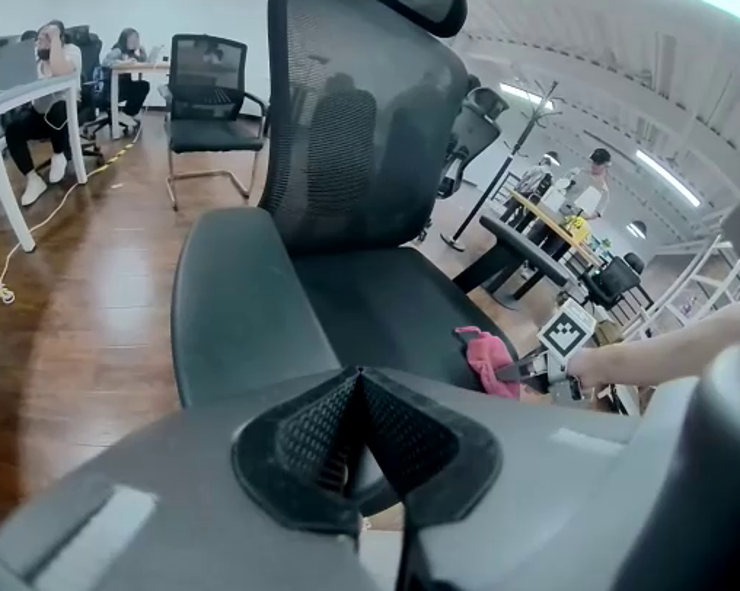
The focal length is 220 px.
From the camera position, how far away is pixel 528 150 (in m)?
3.421

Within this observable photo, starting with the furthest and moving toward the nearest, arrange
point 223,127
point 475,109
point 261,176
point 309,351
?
point 261,176, point 475,109, point 223,127, point 309,351

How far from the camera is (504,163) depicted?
1450 mm

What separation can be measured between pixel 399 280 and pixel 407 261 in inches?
3.31

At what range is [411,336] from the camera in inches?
16.17

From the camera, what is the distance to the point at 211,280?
0.114 m

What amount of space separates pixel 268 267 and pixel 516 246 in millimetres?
493

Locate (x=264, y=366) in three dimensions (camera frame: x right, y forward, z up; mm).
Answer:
(-50, 98, -35)

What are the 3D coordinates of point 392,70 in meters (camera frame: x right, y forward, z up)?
(0.051, 0.285, 0.414)

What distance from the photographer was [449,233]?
83.92 inches

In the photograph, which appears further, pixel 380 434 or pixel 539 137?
pixel 539 137

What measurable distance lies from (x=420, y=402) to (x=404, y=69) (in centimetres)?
52.0

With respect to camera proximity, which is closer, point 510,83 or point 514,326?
point 514,326

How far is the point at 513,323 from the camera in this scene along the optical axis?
157.5cm

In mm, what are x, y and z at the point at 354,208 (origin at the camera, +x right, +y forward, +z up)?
(-30, 420, 175)

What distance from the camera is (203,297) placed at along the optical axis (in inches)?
4.11

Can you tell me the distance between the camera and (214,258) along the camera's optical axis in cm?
12.5

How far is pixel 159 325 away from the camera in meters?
0.600

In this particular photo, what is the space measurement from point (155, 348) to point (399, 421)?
88.1 centimetres

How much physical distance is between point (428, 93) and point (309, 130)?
289 mm

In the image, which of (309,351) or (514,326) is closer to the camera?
(309,351)

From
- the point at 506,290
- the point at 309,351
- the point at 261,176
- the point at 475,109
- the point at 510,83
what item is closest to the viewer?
the point at 309,351

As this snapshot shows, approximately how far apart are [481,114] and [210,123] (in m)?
1.649
